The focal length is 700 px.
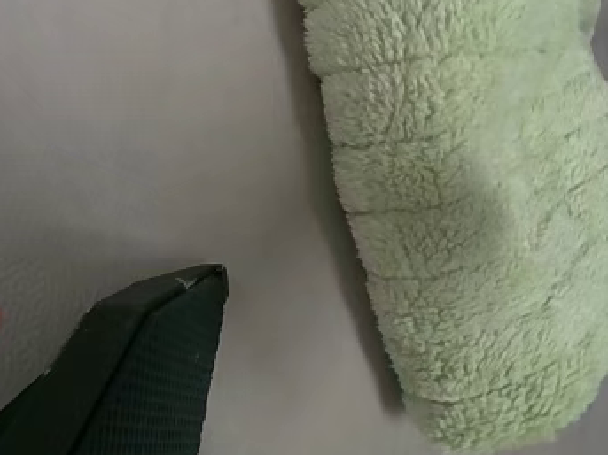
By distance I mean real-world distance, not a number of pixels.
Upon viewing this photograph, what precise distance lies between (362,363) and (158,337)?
0.059 meters

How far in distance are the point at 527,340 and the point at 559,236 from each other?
0.068ft

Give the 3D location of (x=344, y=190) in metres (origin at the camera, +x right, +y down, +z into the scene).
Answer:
(0.008, -0.007, 0.128)

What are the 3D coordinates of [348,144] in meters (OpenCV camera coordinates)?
(0.008, -0.015, 0.125)

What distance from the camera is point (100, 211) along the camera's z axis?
3.64 inches

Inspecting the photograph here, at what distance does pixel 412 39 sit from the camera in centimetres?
11.4

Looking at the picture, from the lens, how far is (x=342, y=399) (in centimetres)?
12.5

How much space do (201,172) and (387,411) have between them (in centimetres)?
6.1

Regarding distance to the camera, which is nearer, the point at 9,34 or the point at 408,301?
the point at 9,34

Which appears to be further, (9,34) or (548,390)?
(548,390)

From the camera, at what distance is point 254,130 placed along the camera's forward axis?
0.116 m

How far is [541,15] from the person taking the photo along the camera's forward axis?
0.119 m

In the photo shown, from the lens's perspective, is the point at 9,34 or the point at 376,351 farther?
the point at 376,351

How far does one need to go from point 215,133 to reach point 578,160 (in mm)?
72

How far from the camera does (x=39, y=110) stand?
3.46 inches

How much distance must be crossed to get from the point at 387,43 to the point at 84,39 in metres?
0.048

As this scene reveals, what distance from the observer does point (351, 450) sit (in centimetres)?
12.6

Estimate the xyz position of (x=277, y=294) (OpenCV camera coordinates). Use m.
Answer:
(-0.004, 0.011, 0.115)

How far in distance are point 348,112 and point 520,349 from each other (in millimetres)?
53

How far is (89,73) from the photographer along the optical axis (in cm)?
9.4

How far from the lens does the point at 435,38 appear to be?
0.113 m
